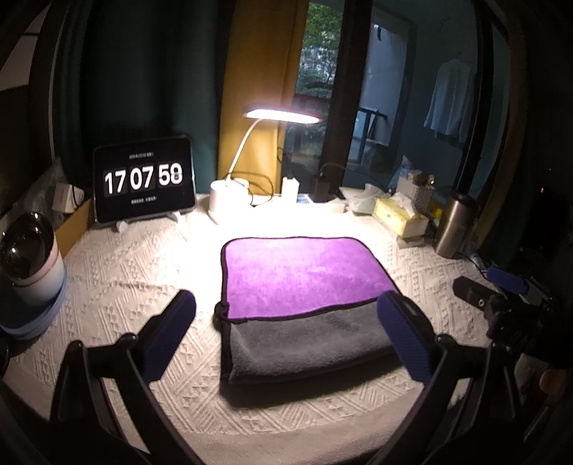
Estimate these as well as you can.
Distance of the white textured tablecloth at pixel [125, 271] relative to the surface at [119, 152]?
That's roughly 28.0 cm.

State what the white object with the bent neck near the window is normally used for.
lighting up the table

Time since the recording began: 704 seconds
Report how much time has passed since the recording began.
704 seconds have passed since the recording began.

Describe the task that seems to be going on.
A purple and grey cloth on the table seems to be being folded or spread out.

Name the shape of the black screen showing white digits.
rectangular

